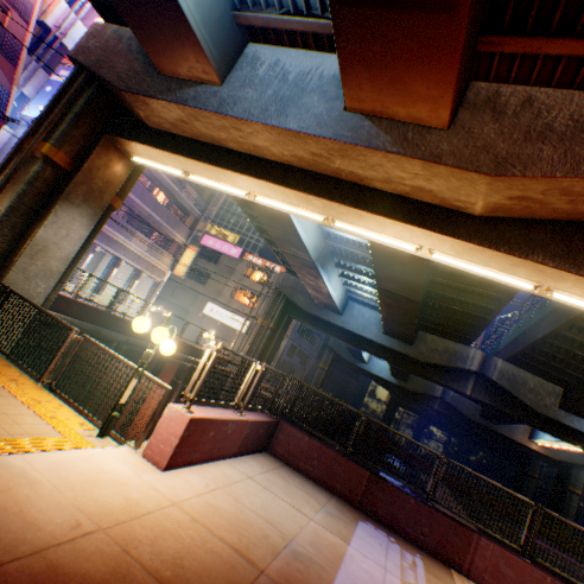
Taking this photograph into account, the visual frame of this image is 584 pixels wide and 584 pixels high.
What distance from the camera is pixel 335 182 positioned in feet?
29.3

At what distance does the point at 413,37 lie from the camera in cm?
562

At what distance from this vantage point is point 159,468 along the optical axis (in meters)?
6.43

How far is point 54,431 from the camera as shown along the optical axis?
5.79 m

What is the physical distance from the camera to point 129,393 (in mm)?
6680

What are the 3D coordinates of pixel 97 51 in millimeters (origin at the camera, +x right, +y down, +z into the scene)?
(-5772, -7166, 10713)

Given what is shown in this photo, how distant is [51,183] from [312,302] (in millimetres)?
21302

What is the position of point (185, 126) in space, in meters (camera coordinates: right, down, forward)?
(-2.90, -4.54, 10.01)

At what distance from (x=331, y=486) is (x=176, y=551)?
6.94 metres

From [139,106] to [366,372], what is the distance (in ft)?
161

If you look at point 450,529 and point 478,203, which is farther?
point 450,529

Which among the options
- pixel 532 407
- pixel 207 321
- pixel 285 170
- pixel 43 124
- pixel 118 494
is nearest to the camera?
pixel 118 494

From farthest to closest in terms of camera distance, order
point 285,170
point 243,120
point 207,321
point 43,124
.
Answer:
1. point 207,321
2. point 43,124
3. point 285,170
4. point 243,120

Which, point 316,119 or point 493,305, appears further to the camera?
point 493,305

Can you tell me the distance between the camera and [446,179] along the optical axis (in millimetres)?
7142

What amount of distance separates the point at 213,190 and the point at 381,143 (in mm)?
32933

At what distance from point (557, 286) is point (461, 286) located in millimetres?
9818

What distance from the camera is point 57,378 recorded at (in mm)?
7448

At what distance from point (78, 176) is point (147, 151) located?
2.22 metres

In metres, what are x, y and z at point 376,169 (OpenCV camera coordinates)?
(1.79, -2.61, 7.85)

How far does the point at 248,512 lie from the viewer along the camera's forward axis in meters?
6.60

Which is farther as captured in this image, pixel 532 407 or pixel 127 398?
pixel 532 407

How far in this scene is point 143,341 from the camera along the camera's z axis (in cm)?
2121
